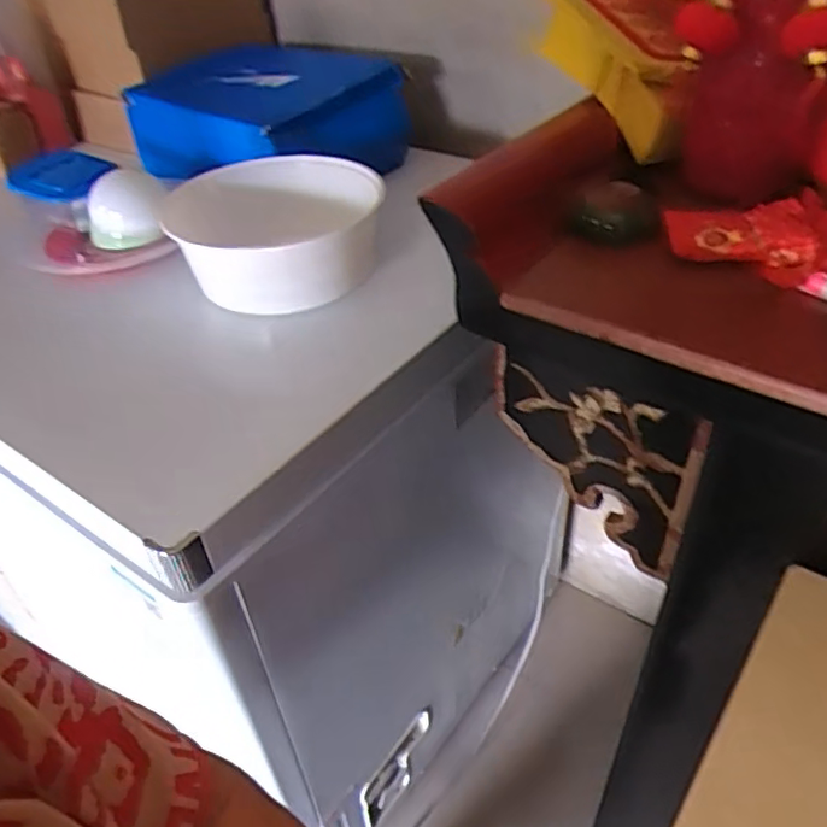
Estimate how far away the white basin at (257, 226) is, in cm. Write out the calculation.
Edge pixels: (161, 228), (377, 228)
True size ≈ 24.6 cm
Size in the image = 377 - 161 = 216 px
Focal length ≈ 720 px
Depth = focal length * true size / size in the image = 720 * 24.6 / 216 = 82.0 cm
